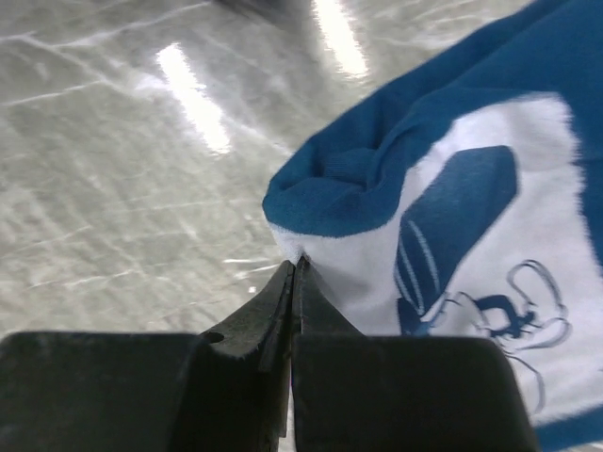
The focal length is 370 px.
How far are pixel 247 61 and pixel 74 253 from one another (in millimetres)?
149

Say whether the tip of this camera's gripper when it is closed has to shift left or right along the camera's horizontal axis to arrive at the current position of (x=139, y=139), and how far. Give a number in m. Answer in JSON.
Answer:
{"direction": "left", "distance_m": 0.083}

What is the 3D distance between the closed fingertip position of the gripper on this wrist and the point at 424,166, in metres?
0.074

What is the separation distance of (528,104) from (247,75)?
0.128 m

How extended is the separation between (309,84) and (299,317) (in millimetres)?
127

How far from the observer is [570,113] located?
0.156 metres

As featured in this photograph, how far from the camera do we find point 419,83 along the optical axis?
0.167m

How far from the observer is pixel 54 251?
21.7cm

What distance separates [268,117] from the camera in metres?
0.184

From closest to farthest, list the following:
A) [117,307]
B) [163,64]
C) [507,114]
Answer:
1. [507,114]
2. [163,64]
3. [117,307]

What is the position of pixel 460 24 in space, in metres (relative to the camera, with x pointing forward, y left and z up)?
(0.165, -0.068, 0.090)

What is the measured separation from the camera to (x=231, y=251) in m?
0.207

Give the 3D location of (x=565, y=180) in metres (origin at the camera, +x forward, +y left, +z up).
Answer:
(0.167, -0.117, 0.020)

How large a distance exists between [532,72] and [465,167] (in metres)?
0.047

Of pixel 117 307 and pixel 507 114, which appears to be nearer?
pixel 507 114

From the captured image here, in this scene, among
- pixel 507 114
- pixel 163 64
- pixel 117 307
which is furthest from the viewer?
pixel 117 307

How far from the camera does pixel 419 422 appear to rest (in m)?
0.029

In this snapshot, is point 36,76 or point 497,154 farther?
point 36,76

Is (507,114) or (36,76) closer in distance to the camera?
(507,114)

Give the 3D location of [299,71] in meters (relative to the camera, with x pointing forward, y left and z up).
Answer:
(0.177, 0.005, 0.073)

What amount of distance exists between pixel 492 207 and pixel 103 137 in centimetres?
19.9

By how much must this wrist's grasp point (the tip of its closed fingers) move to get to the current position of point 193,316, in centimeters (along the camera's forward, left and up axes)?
(7.2, 6.4, -3.7)

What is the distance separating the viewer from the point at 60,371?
0.032 meters

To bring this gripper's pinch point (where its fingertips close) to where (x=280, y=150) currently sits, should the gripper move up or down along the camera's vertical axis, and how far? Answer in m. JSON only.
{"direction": "up", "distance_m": 0.056}

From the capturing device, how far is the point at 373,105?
16.7cm

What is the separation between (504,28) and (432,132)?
5.6 centimetres

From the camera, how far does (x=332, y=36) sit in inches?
6.75
